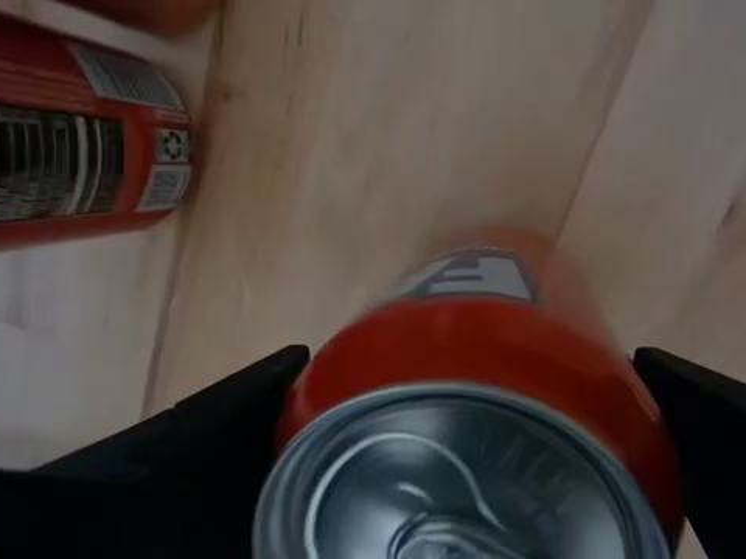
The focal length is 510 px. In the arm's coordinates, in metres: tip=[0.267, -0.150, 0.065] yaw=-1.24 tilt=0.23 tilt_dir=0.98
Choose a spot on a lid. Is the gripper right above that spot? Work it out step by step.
Lid: at (442, 471)
Spot straight below the gripper: (475, 371)
Error right in the picture: about -0.003 m
Error up in the picture: about -0.001 m
Picture right, in the arm's axes = (cos(yaw), sin(yaw)) = (cos(-1.24), sin(-1.24)) = (0.325, -0.946)
Picture up, in the arm's axes = (-sin(yaw), cos(yaw)) = (0.946, 0.325)
Move = error right * picture right + error up * picture up = -0.003 * (0.325, -0.946) + (-0.001) * (0.946, 0.325) = (-0.002, 0.003) m
Goal = tip + move = (0.267, -0.150) + (-0.002, 0.003) = (0.265, -0.147) m
Length of the move = sqrt((-0.002)^2 + 0.003^2) = 0.004 m
Lined up (within 0.02 m)? 0.004 < 0.02, so yes
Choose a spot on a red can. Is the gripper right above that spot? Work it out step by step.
Red can: at (61, 126)
Spot straight below the gripper: (475, 371)
Error right in the picture: about -0.108 m
Error up in the picture: about 0.056 m
Picture right, in the arm's axes = (cos(yaw), sin(yaw)) = (cos(-1.24), sin(-1.24)) = (0.325, -0.946)
Picture up, in the arm's axes = (-sin(yaw), cos(yaw)) = (0.946, 0.325)
Move = error right * picture right + error up * picture up = -0.108 * (0.325, -0.946) + 0.056 * (0.946, 0.325) = (0.018, 0.120) m
Goal = tip + move = (0.267, -0.150) + (0.018, 0.120) = (0.285, -0.030) m
Length of the move = sqrt(0.018^2 + 0.120^2) = 0.121 m
Lined up (within 0.02 m)? 0.121 >= 0.02, so no
